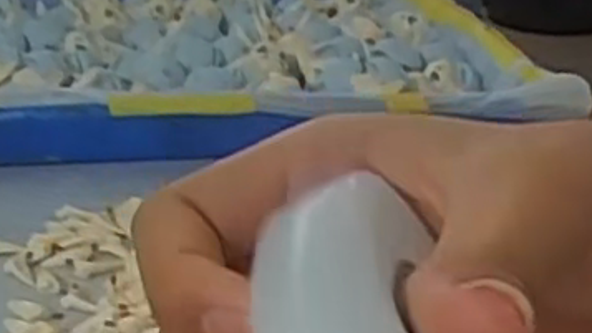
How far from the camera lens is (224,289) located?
0.563 feet

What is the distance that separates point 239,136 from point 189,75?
0.170 feet

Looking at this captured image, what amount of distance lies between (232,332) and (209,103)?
23.0 centimetres

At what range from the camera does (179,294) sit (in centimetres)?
17.5

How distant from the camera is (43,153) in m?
0.40

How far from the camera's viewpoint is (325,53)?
475 millimetres

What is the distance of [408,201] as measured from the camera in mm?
190

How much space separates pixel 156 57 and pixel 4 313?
0.19m

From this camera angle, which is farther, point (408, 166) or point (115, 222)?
point (115, 222)

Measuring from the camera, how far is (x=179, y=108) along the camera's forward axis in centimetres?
39.2

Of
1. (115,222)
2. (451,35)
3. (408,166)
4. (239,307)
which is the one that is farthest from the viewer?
(451,35)

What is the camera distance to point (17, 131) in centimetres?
38.7

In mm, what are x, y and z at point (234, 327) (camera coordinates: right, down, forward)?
(-10, 26, 168)

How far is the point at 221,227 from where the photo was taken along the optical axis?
19.4 cm

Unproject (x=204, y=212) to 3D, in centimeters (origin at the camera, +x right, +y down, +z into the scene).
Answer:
(-1.7, 0.9, 19.4)

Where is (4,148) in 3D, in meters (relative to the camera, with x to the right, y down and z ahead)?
(-0.113, -0.007, 0.393)

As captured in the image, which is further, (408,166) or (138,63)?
(138,63)

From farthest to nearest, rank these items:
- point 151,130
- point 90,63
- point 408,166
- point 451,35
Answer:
point 451,35 → point 90,63 → point 151,130 → point 408,166

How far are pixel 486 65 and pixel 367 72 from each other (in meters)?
0.07

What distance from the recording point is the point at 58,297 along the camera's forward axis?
0.31 m

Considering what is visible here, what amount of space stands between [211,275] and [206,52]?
0.31 metres

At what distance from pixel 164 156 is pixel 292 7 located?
0.17 m

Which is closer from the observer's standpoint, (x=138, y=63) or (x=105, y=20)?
(x=138, y=63)
